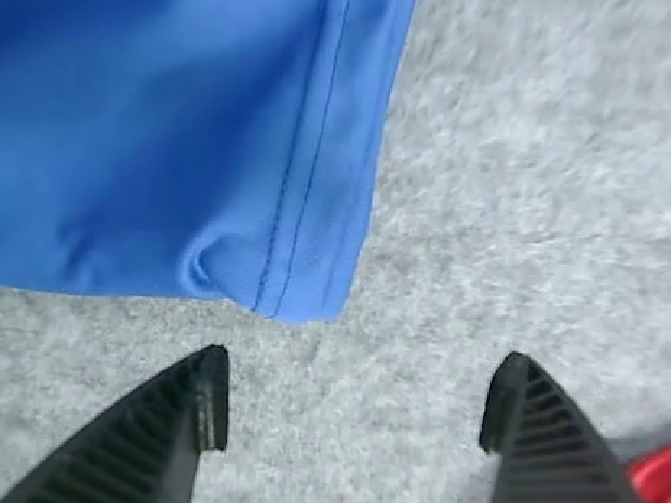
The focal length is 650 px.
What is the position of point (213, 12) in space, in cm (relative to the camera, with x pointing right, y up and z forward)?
(-3.3, 6.5, 17.5)

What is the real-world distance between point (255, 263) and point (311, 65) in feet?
0.180

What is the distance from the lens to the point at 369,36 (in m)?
0.171

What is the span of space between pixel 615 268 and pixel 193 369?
143 millimetres

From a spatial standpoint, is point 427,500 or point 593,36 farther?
point 427,500

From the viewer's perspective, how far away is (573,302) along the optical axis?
20.7cm

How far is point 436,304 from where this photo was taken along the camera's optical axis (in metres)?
0.205

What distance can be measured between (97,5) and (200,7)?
0.092 ft

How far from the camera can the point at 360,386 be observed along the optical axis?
0.211 meters

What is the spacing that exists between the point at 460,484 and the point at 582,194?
4.05 inches

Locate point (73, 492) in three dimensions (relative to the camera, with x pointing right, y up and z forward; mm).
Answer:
(-35, -32, 86)

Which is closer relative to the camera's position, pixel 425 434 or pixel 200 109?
pixel 200 109

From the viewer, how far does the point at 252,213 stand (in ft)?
0.577

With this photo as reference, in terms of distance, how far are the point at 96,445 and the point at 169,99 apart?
112 millimetres

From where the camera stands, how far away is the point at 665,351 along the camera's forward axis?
0.703 ft

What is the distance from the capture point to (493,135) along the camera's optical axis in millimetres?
191

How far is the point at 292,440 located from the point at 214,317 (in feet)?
0.163

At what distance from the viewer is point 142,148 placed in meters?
0.182

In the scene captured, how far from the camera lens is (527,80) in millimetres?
187

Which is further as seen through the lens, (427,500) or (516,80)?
(427,500)

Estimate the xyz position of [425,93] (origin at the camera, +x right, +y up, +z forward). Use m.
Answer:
(0.025, 0.044, 0.186)
